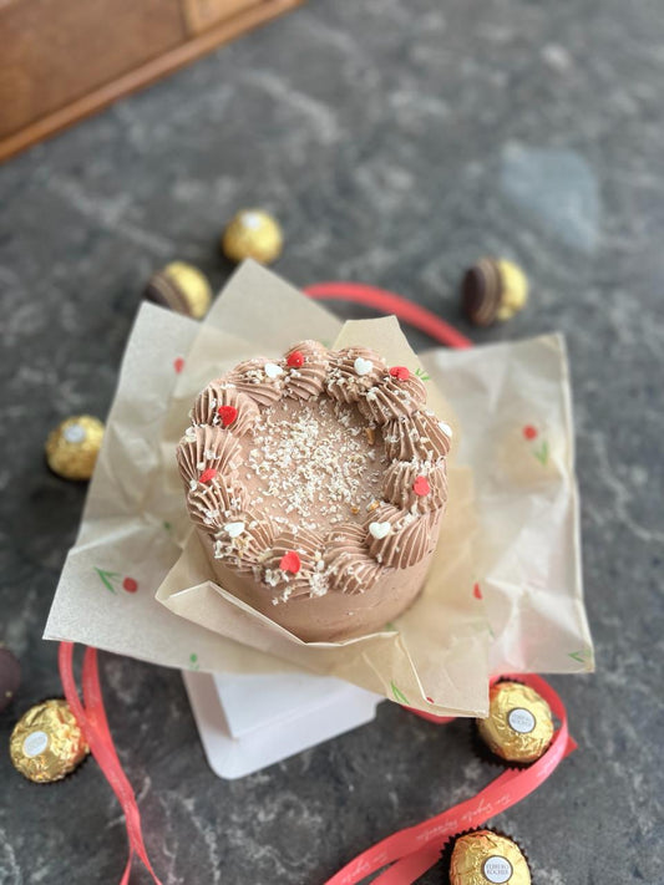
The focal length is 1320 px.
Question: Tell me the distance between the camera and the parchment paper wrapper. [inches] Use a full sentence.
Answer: The range from the camera to the parchment paper wrapper is 21.0 inches.

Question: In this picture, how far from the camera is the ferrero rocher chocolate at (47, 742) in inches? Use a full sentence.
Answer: The image puts the ferrero rocher chocolate at (47, 742) at a depth of 19.9 inches.

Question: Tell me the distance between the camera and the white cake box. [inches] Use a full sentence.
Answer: The camera is separated from the white cake box by 20.6 inches.

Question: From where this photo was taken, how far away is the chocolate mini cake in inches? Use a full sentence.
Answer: The image puts the chocolate mini cake at a depth of 19.5 inches.

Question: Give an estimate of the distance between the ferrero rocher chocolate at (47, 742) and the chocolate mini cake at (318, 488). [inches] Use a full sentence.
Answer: The direct distance between the ferrero rocher chocolate at (47, 742) and the chocolate mini cake at (318, 488) works out to 5.6 inches.

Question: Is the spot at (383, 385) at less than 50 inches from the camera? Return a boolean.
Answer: True

